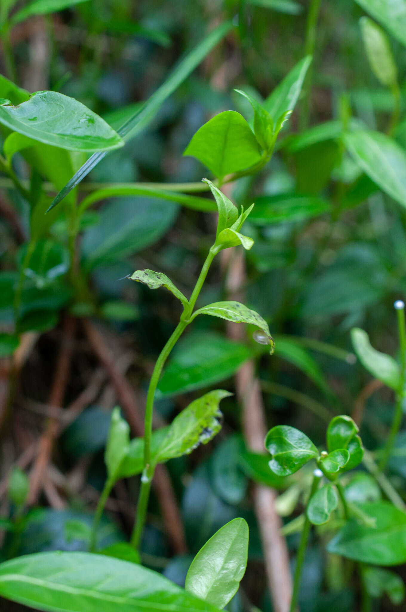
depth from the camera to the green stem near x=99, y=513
Estimated at 10.3 inches.
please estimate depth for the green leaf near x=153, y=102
Around 10.4 inches.
